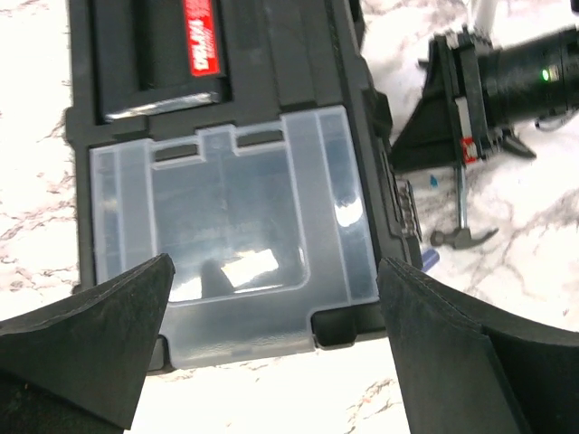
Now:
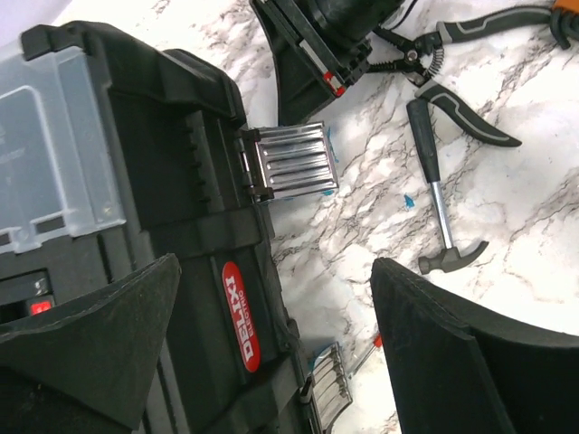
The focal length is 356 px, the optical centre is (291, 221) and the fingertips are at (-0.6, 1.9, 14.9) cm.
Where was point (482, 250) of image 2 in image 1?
[488, 239]
